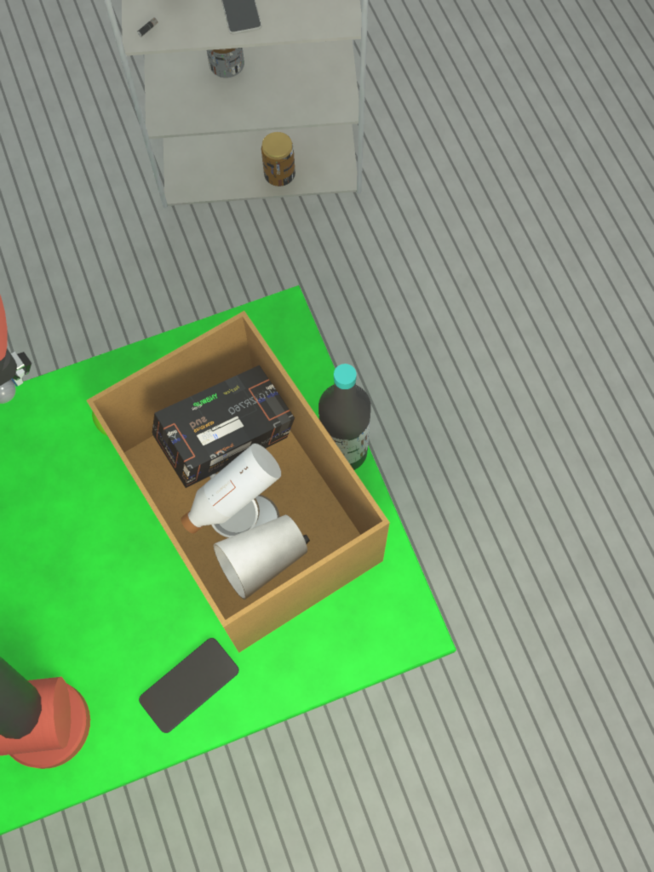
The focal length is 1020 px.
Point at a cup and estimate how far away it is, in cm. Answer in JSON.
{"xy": [260, 554], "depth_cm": 141.6}
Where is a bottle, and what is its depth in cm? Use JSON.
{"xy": [232, 488], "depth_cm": 140.1}
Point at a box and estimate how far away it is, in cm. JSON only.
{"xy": [221, 425], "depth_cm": 146.1}
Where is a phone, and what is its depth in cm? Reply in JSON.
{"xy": [188, 685], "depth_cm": 151.4}
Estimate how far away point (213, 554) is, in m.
1.588
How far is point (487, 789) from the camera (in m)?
2.227
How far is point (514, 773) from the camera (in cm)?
223.8
